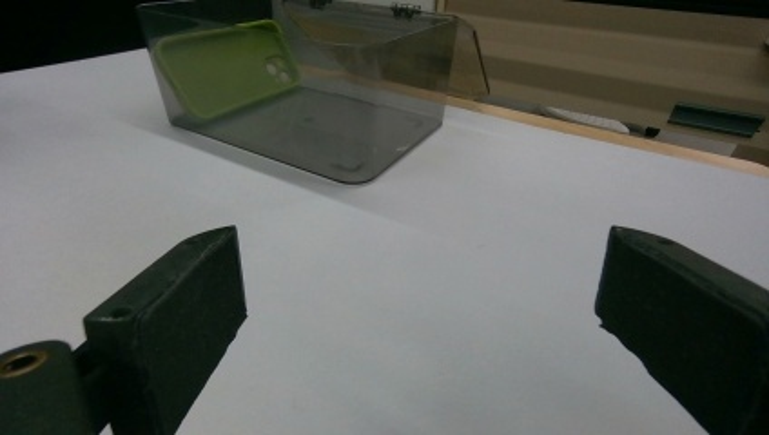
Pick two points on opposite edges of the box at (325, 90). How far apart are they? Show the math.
True span ≈ 24.9 cm
Opposite edges: (158, 83), (443, 96)
Span in pixels = sqrt((443 - 158)^2 + (96 - 83)^2) = 285 px
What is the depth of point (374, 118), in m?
0.27
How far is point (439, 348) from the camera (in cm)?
17.7
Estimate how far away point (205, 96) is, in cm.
31.8
